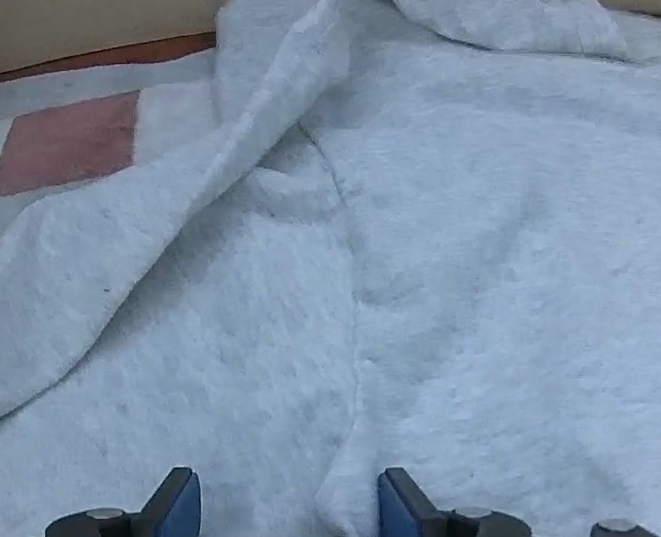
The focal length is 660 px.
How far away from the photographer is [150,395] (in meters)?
0.199

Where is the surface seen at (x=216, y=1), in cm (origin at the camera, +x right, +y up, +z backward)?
(-6.2, 15.3, -34.9)

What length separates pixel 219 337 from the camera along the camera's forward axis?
211 millimetres

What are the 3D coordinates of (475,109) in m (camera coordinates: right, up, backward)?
(0.065, 0.072, -0.286)

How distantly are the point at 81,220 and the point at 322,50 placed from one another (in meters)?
0.122

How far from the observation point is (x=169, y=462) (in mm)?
183

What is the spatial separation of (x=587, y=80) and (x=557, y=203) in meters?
0.102

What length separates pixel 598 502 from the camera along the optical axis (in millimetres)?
168

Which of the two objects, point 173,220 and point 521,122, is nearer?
point 173,220

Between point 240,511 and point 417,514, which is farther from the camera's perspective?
point 240,511

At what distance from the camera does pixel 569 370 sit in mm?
198

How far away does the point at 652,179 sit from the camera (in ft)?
0.844

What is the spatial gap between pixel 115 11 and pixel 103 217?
0.580ft

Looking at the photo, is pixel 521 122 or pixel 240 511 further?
pixel 521 122

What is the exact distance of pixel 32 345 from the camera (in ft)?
0.669

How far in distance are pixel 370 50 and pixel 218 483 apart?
0.715ft

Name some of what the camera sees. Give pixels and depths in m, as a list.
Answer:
- spread grey shirt (585, 278): 0.222 m

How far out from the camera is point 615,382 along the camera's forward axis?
0.194 metres
